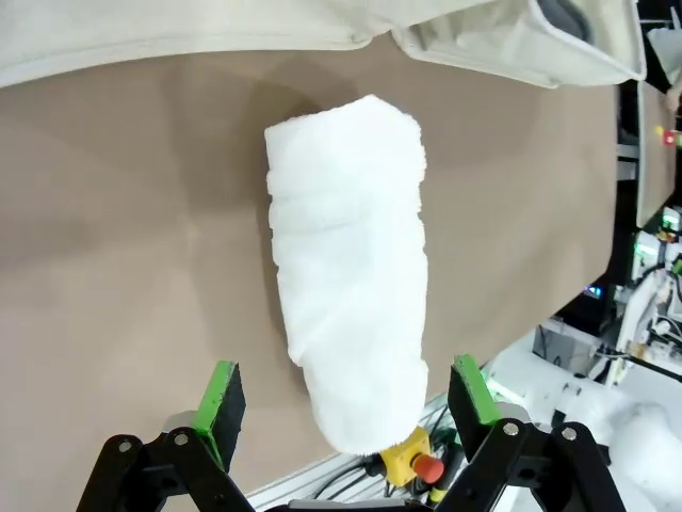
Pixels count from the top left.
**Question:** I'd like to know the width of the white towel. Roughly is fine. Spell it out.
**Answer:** Eight centimetres.

